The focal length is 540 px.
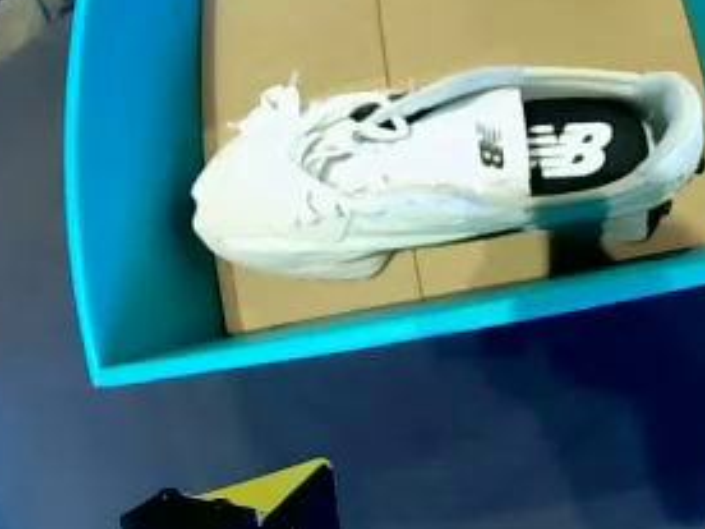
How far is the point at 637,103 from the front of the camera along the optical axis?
235 millimetres

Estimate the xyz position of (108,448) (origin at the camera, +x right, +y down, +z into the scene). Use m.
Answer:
(-0.229, 0.154, 0.428)

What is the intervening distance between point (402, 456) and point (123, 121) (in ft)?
0.910

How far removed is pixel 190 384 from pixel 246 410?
0.052 metres

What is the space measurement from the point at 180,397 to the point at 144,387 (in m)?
0.038

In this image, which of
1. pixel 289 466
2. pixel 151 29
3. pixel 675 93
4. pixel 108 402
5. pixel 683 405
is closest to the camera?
pixel 675 93

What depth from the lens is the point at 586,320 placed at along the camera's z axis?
1.017 ft

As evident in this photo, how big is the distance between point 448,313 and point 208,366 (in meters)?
0.108

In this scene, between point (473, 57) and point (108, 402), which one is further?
point (108, 402)

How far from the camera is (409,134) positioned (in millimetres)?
254

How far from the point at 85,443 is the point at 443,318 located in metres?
0.402

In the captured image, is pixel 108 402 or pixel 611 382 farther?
pixel 108 402

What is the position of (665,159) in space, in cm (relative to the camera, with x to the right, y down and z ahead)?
(12.7, -4.5, 19.2)

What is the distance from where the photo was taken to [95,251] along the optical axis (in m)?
0.267

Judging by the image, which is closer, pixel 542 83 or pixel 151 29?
pixel 542 83

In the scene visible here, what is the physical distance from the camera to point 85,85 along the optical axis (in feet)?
0.875

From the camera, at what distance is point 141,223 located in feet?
1.016

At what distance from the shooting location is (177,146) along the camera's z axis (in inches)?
14.04

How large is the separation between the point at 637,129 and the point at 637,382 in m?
0.161

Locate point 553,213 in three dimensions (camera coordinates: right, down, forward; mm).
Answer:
(85, -22, 218)

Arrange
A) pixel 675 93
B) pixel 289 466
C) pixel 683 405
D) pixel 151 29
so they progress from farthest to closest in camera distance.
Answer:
pixel 289 466
pixel 151 29
pixel 683 405
pixel 675 93

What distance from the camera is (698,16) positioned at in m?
0.267

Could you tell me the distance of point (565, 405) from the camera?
314mm
